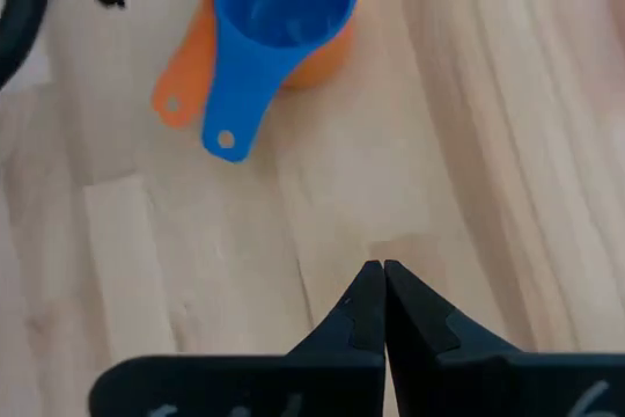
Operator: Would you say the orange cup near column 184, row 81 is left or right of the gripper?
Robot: left
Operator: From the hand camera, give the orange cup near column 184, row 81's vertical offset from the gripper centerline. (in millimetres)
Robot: 50 millimetres up
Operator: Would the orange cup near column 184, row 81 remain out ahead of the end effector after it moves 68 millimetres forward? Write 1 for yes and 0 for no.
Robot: 1
